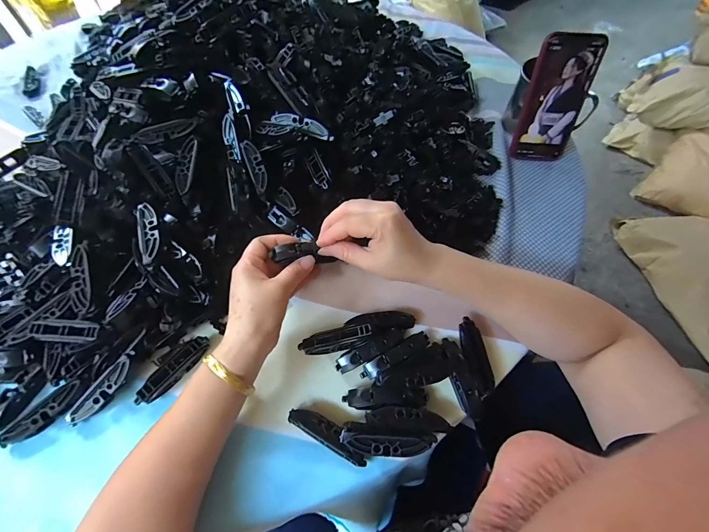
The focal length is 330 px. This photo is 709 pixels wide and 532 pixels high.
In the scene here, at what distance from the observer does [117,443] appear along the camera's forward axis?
1.036ft

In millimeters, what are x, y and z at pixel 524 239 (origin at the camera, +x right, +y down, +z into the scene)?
(221, -34, 434)

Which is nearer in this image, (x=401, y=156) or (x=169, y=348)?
(x=169, y=348)

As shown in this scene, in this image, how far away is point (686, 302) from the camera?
3.869ft

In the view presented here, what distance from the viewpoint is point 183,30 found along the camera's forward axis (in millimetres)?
425

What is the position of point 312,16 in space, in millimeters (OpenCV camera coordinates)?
(-58, -344, 462)

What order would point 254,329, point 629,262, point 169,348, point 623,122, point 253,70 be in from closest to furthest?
point 254,329 → point 169,348 → point 253,70 → point 629,262 → point 623,122

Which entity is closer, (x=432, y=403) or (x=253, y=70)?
(x=432, y=403)

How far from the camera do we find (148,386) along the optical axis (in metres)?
0.326

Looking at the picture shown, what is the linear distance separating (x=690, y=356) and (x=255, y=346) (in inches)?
60.06

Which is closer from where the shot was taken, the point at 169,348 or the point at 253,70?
the point at 169,348

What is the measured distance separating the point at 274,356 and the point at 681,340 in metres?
1.518

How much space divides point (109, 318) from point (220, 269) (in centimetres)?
11.1

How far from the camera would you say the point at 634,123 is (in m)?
1.684

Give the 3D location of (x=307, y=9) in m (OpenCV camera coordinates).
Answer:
(-0.065, -0.355, 0.464)

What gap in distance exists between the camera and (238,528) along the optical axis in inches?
11.28

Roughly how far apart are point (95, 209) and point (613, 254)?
5.673 feet

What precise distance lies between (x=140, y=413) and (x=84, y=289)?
132 mm

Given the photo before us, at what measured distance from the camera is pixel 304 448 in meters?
0.317

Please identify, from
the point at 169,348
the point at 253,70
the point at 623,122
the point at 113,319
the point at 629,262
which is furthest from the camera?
the point at 623,122

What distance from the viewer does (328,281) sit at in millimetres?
402

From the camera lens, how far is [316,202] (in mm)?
433

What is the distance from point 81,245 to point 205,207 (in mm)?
124
